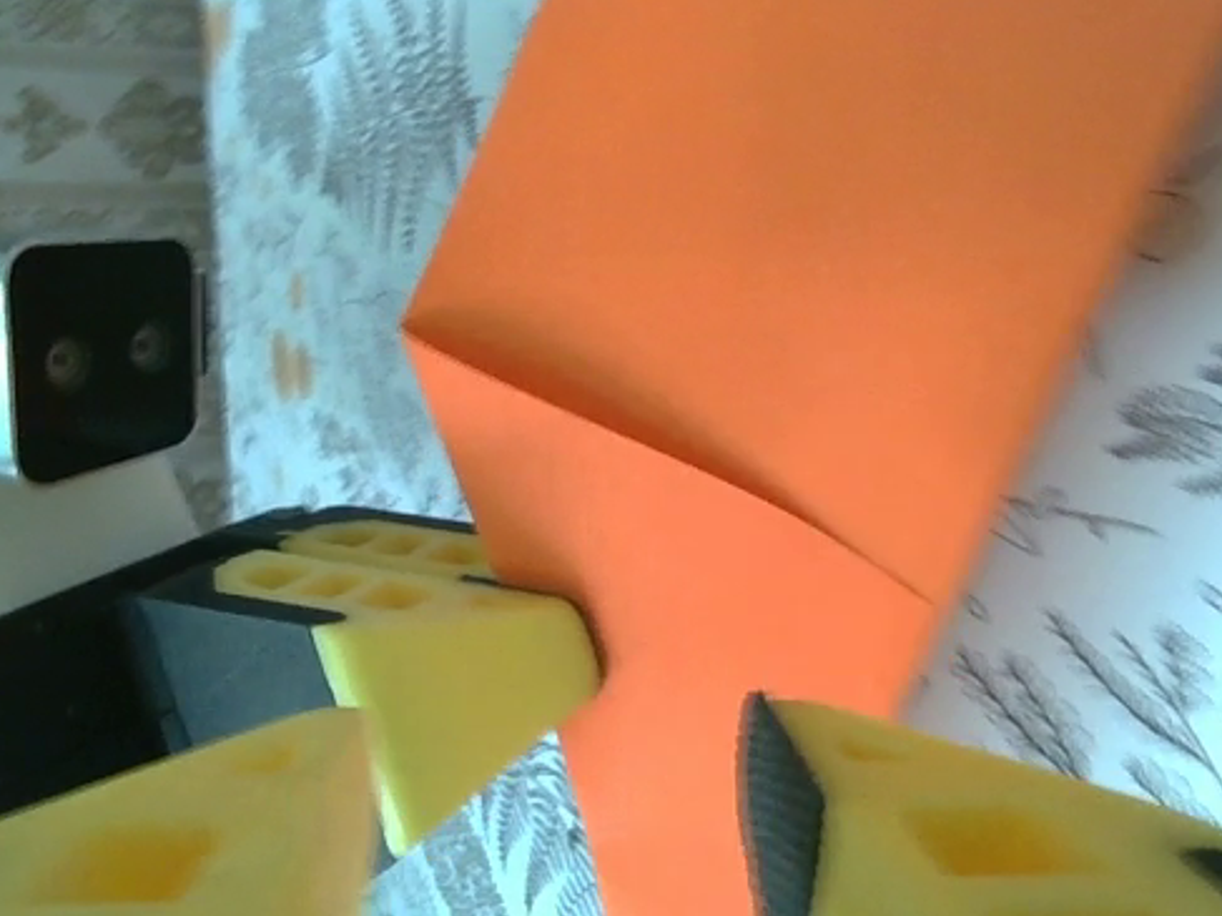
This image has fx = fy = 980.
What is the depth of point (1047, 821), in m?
0.068
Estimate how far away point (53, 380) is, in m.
0.161
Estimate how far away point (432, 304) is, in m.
0.155
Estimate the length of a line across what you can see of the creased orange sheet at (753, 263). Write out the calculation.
Physical size ≈ 9.1 cm
Edges: (490, 130), (1043, 411)
Size in the image = √((1043 - 490)² + (411 - 130)²) = 620 px
